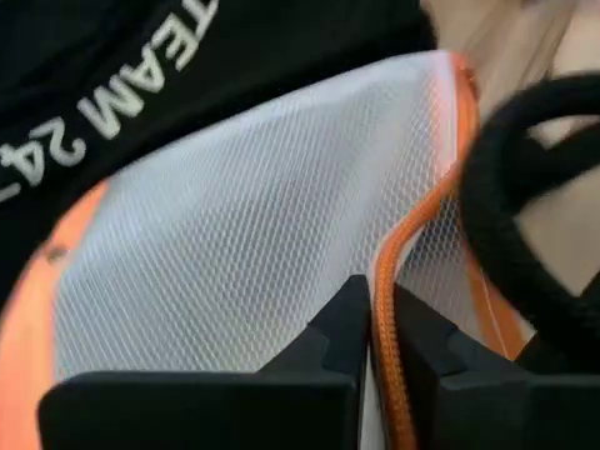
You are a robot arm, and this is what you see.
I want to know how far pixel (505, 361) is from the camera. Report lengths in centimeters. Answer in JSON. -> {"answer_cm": 6.1}
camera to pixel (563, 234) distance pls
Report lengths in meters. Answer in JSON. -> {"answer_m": 0.217}
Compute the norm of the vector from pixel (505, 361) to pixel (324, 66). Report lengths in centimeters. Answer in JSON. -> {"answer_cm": 25.5}
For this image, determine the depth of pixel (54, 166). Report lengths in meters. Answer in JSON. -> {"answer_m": 0.274}
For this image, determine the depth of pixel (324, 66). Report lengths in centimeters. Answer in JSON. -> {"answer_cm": 28.0}
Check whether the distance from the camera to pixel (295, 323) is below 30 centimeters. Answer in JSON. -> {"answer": true}
